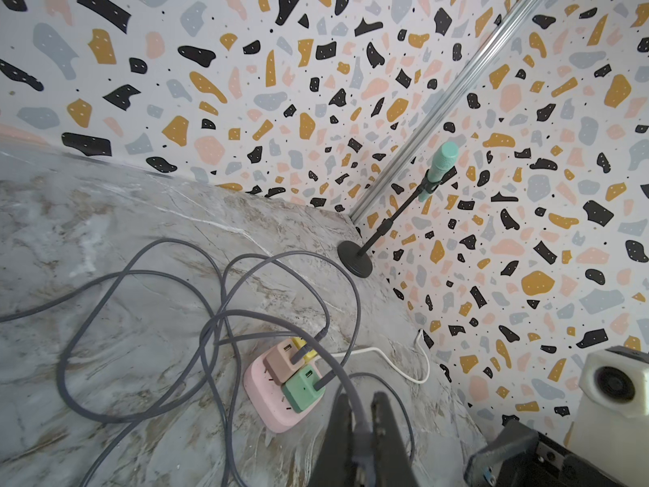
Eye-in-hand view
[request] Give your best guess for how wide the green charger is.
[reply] 4.9 centimeters.
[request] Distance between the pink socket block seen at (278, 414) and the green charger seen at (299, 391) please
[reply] 3.8 centimeters.
